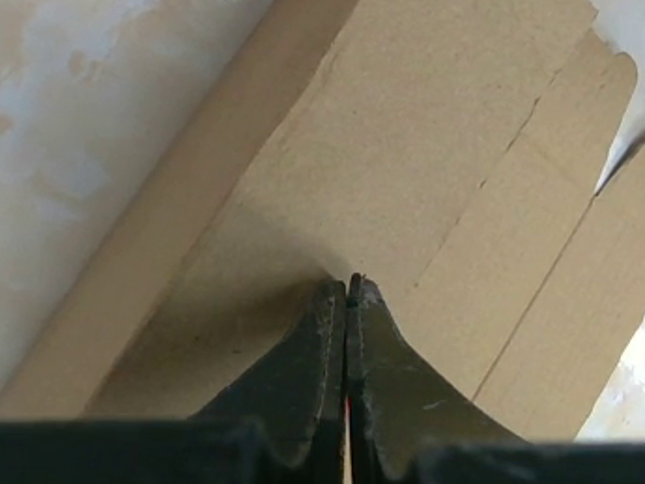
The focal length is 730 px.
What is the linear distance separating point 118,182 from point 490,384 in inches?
5.99

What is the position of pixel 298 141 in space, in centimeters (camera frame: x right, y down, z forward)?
(-0.5, -1.9, 14.0)

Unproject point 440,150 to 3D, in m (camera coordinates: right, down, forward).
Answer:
(0.025, -0.020, 0.155)

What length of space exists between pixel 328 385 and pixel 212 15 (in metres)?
0.155

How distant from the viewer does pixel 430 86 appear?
149mm

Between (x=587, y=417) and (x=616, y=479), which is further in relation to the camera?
(x=587, y=417)

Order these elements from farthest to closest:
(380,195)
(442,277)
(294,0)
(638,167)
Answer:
(638,167)
(442,277)
(294,0)
(380,195)

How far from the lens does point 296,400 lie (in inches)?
3.41

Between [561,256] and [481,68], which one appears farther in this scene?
[561,256]

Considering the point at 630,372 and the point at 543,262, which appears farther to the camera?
the point at 630,372

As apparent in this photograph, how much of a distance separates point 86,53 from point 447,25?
111 mm

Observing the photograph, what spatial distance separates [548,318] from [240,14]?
6.27 inches

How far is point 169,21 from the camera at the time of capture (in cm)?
21.3

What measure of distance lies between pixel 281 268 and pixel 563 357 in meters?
0.176

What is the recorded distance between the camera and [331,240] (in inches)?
5.83

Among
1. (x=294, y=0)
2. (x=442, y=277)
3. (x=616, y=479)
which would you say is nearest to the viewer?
(x=616, y=479)

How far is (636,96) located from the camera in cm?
27.8

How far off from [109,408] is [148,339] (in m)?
0.015

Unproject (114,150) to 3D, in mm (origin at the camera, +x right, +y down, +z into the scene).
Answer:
(-61, -27, 214)

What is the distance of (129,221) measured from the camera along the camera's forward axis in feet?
0.669

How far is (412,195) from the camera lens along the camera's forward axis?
0.507 feet

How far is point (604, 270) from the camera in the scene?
0.929ft

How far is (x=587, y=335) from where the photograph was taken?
286 millimetres
